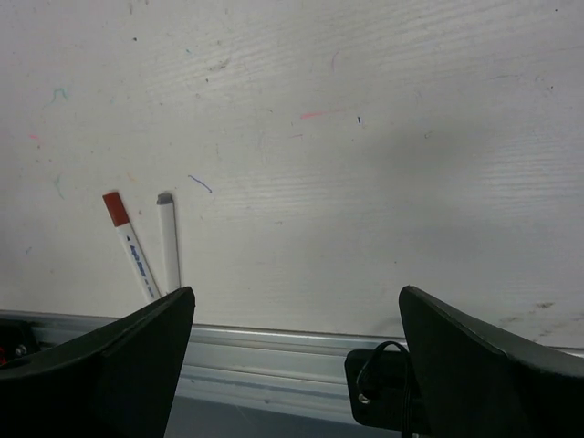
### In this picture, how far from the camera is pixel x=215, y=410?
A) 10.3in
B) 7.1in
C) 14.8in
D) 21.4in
C

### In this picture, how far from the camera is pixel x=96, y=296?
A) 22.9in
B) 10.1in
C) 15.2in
C

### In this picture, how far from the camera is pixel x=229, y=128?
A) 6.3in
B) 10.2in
B

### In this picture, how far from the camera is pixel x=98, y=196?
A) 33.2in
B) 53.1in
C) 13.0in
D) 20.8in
C

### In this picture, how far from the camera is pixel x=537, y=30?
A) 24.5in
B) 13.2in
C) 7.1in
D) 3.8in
C

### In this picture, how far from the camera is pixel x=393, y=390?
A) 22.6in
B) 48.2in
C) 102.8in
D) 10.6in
D

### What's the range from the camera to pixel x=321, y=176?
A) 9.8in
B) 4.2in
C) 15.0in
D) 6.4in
A

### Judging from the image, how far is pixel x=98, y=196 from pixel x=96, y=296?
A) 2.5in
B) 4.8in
B

